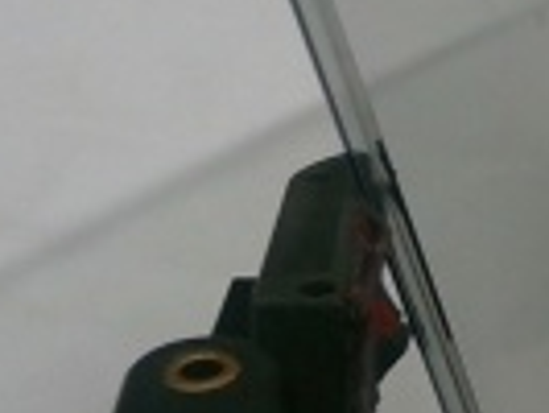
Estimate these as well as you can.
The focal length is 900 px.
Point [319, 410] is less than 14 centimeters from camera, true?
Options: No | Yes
Yes
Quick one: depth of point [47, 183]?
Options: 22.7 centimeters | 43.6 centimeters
22.7 centimeters
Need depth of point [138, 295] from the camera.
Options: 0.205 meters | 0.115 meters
0.205 meters
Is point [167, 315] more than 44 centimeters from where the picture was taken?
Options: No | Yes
No
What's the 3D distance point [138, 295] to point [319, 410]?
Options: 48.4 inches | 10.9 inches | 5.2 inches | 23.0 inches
5.2 inches
